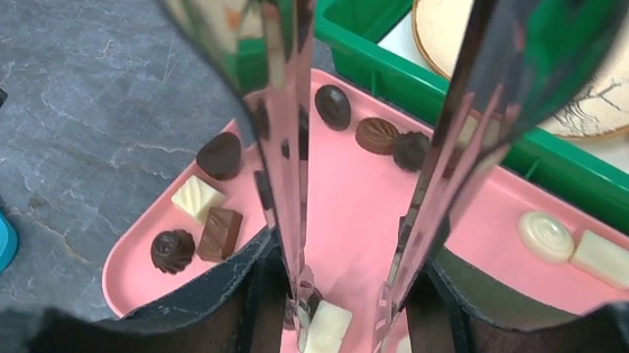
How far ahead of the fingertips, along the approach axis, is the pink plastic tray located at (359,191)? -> 4.2 inches
